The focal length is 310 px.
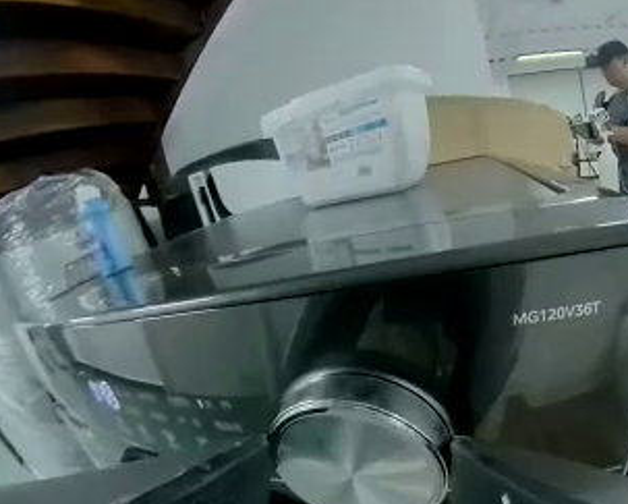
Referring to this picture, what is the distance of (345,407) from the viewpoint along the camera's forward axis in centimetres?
7.9

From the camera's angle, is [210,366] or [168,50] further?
[168,50]

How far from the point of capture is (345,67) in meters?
1.370

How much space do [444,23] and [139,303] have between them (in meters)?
1.712

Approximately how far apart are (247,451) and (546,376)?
89 millimetres

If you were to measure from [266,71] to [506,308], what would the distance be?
1690mm

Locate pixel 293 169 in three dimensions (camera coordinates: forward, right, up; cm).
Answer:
(31.3, -2.1, 8.3)

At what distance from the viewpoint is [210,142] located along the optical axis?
1.713 m

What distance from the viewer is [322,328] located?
97 mm

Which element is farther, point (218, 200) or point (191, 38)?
point (191, 38)

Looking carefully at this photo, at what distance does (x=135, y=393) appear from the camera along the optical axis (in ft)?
0.492

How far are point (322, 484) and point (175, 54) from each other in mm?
1973

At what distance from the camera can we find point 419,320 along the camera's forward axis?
0.269ft

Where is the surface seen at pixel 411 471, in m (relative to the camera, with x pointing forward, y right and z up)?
(0.078, 0.028, -0.067)

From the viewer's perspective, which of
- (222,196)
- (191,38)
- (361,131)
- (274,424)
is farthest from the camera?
(191,38)

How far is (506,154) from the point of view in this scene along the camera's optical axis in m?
0.669

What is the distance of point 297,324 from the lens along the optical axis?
0.097 meters

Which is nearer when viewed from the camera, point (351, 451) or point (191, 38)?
point (351, 451)

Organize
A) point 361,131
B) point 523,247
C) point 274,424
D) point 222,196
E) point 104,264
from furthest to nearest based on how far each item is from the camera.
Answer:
1. point 222,196
2. point 104,264
3. point 361,131
4. point 274,424
5. point 523,247

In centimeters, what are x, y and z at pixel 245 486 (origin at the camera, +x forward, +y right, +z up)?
(7.2, -2.1, -6.3)

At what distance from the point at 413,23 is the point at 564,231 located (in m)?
1.616

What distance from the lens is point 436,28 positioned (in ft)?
4.099

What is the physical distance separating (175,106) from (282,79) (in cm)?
67.4
